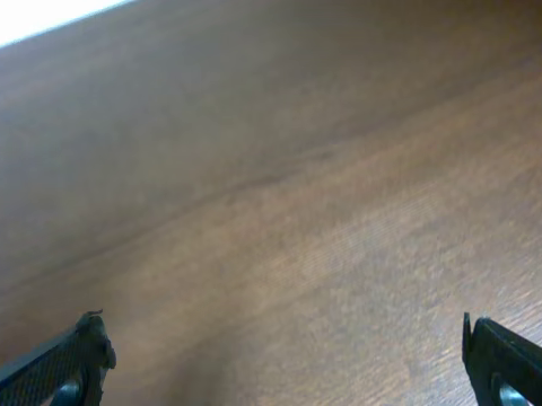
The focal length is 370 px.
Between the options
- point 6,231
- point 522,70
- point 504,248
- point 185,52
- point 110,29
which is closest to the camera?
point 504,248

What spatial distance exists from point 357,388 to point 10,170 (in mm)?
379

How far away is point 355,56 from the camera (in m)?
0.406

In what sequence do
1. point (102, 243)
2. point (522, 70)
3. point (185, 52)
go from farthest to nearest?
point (185, 52)
point (522, 70)
point (102, 243)

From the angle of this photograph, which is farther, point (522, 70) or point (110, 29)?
point (110, 29)

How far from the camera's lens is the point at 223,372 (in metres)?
0.240

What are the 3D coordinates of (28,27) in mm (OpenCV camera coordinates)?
(-341, -248, 529)

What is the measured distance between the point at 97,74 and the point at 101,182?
7.03 inches

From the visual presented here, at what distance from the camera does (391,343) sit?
0.235 metres

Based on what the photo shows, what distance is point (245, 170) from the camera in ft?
1.097

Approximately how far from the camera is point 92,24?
52.9cm

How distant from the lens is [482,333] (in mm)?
85

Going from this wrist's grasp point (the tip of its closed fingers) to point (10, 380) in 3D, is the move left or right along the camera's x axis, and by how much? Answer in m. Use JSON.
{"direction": "left", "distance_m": 0.049}

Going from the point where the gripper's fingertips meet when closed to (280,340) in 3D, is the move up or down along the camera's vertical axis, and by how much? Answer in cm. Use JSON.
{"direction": "down", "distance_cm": 5.8}

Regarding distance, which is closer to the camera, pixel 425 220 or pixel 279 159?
pixel 425 220

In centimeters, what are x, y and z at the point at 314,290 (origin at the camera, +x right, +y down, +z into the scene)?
(3.2, 6.3, 26.2)

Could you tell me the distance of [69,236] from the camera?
1.052 feet

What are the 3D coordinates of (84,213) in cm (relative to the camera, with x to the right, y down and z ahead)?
(-16.5, 1.0, 33.2)

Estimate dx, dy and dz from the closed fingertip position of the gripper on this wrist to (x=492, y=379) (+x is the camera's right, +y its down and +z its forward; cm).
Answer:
(4.6, 0.6, -1.4)

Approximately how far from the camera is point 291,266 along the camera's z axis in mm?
275

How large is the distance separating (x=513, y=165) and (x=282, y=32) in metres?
0.304

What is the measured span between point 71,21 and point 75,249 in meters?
0.400

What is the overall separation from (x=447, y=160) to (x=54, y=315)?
339 millimetres

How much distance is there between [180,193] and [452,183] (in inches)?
9.20

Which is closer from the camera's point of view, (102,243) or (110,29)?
(102,243)

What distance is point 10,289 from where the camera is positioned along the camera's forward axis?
0.982 ft

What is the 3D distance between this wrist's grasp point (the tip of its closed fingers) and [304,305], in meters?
0.168
